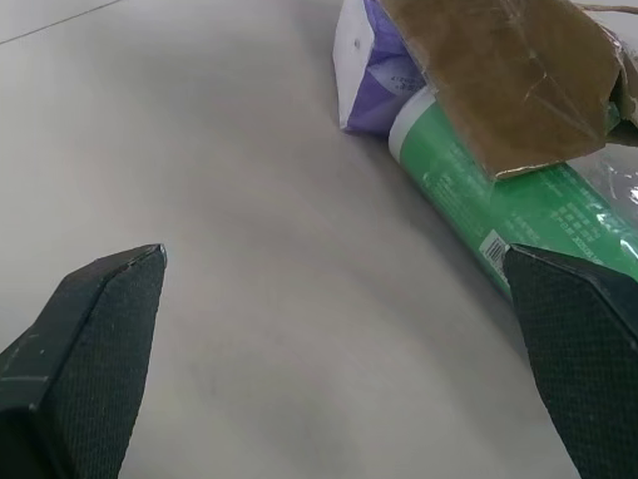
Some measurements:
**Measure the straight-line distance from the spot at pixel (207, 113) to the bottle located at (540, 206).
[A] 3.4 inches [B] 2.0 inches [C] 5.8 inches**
C

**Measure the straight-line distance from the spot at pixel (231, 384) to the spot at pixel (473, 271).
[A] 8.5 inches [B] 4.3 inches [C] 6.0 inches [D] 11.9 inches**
B

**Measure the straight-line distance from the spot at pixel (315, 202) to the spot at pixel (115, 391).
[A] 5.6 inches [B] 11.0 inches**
A

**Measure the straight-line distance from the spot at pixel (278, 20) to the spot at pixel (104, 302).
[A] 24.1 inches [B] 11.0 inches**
B

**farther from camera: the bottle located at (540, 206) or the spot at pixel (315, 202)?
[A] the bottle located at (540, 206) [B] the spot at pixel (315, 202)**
B

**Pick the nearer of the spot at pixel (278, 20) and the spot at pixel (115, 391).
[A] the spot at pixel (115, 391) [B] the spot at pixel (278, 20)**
A

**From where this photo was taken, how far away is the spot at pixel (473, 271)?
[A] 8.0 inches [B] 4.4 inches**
A

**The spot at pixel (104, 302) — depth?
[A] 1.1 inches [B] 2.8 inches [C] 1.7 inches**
B

